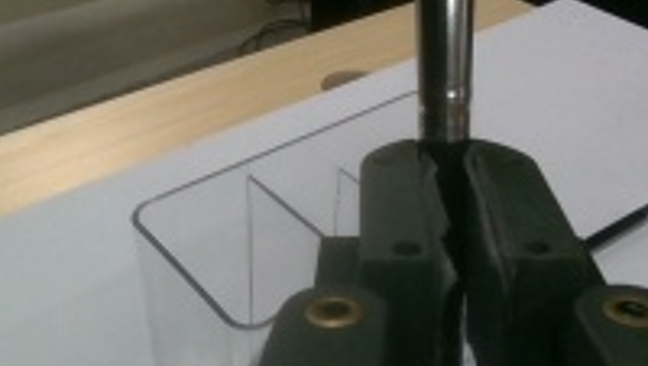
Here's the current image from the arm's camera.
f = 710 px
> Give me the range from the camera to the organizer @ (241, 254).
About 240 millimetres.
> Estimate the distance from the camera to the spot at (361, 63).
About 545 millimetres.
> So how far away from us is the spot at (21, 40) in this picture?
About 1802 millimetres.
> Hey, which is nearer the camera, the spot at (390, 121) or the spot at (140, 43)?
The spot at (390, 121).
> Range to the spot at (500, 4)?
About 649 millimetres.
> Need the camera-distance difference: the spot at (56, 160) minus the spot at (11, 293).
About 114 millimetres.
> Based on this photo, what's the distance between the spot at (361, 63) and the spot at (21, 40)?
About 1505 millimetres.
